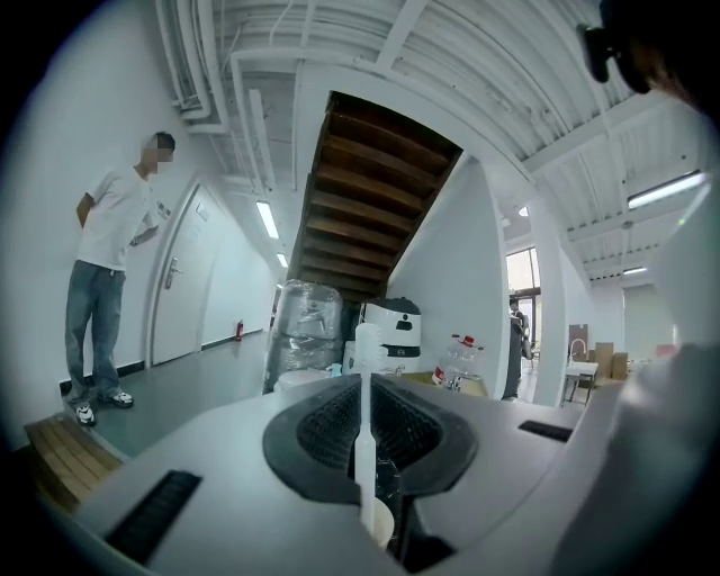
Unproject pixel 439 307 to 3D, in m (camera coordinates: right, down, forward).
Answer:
(0.714, 0.178, 1.466)

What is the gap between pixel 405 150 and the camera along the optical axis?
1289mm

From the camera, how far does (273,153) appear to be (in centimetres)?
155.1

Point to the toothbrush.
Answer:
(365,415)

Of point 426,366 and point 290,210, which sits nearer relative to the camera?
point 426,366

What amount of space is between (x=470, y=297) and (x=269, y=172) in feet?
7.968

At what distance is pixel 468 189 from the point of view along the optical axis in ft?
4.241

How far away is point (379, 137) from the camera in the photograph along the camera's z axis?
1.207 metres

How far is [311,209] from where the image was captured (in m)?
1.690

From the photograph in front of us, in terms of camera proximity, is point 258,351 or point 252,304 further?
point 252,304

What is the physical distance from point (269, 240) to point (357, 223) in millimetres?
2981

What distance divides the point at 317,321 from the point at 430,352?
1.043 metres

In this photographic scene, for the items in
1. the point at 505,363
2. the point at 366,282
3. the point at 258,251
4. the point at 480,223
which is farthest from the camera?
the point at 258,251

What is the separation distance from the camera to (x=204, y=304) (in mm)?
1892

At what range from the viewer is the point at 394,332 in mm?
1386

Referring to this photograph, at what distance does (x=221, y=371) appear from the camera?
176.0 cm

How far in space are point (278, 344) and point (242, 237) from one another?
273.8 centimetres

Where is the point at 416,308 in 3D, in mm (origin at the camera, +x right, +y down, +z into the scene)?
(525, 195, 1555)
